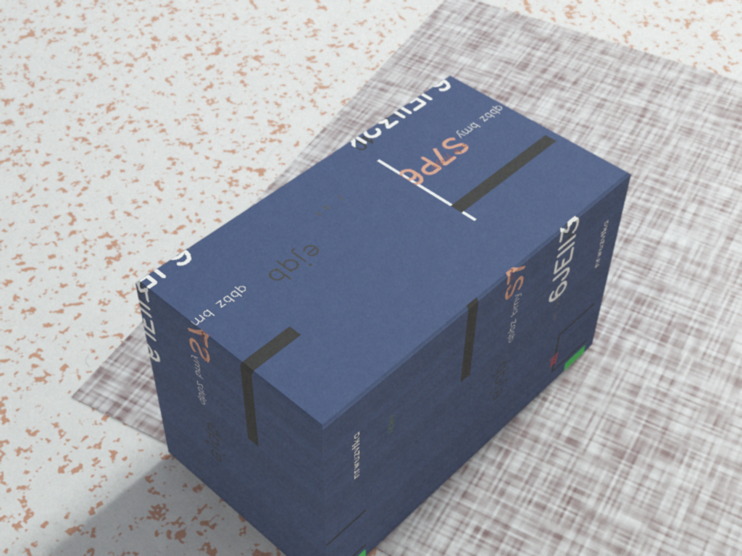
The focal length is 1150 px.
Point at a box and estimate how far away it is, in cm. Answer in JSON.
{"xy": [380, 317], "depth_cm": 28.0}
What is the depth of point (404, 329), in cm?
27.7
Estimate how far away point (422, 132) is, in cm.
32.9
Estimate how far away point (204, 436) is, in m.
0.311
